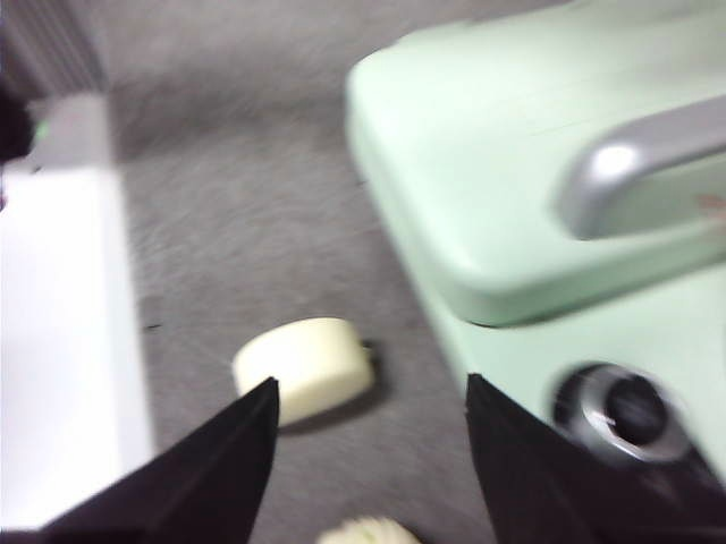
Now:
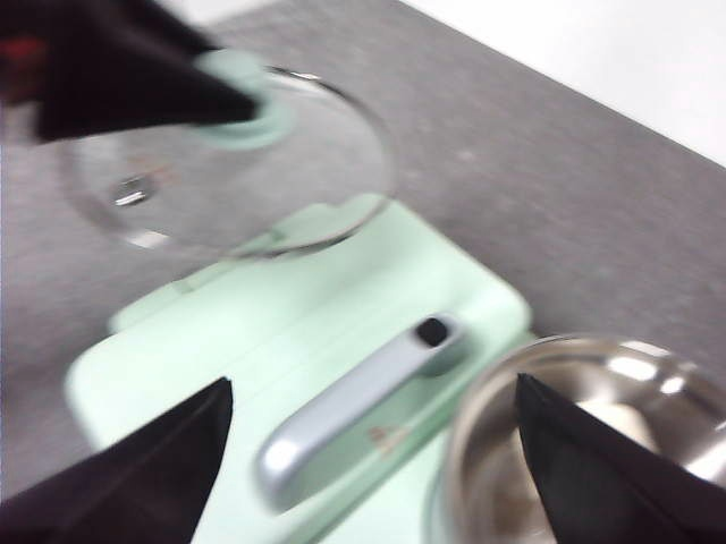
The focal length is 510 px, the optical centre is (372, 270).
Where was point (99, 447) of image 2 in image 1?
[371, 141]
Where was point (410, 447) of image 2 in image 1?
out of view
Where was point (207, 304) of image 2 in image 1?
[499, 40]
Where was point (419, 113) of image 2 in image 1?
out of view
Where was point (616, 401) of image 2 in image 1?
out of view
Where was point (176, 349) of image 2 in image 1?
[463, 72]
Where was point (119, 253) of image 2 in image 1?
[375, 24]
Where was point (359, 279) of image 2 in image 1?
[692, 50]
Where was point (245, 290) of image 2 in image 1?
[545, 36]
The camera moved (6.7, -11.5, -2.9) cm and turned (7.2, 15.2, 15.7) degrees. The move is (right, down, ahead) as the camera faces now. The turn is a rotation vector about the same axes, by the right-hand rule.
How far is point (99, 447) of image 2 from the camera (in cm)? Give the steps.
Match in image 1: (371, 141)
Lens distortion: small
With the camera's turn undone = (371, 141) rotated by (-7.2, -15.2, -15.7) degrees = (208, 227)
Parallax in y = 227 - 447 = -220 px
Pixels from centre = 227 - 270 = -43 px
Depth = (focal length · move down - pixels from centre · move ahead) / parallax = (510 · (-11.5) - (-43) · (-2.9)) / (-220) = (-5865 - 124.7) / (-220) = -5989.7 / (-220) = 27.2 cm
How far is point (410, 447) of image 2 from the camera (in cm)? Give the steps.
Match in image 1: out of view, so can't triangulate
Estimated depth ≈ 28.8 cm
